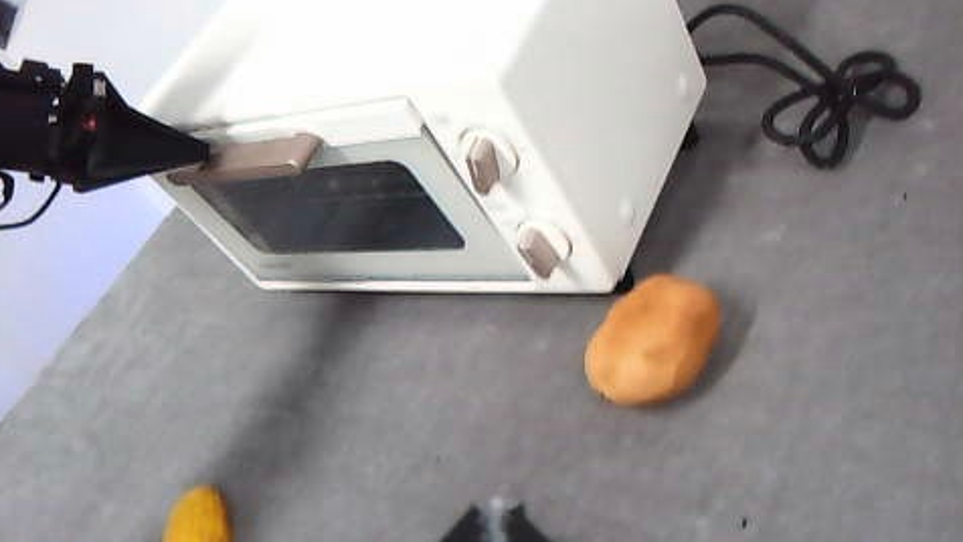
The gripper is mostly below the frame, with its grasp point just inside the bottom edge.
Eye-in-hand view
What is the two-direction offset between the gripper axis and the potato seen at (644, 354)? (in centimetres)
8.1 centimetres right / 11.5 centimetres down.
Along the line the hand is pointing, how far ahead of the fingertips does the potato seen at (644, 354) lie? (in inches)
About 14.2 inches.
